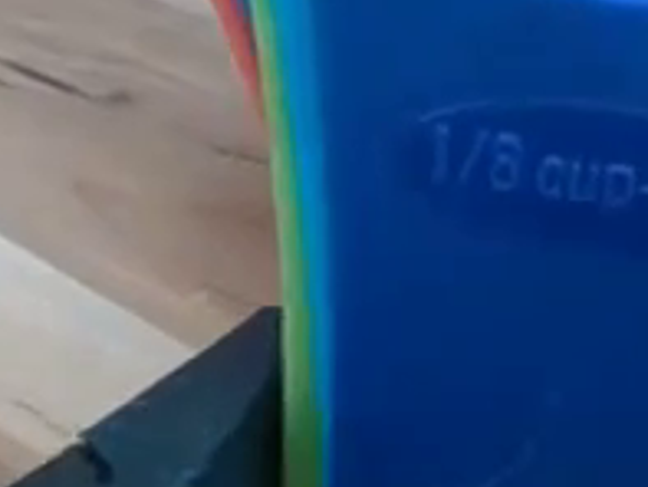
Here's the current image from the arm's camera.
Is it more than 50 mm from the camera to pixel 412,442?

yes

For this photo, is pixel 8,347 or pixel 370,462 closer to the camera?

pixel 370,462

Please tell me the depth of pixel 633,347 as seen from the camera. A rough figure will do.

76 mm

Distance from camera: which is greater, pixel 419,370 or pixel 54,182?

pixel 54,182

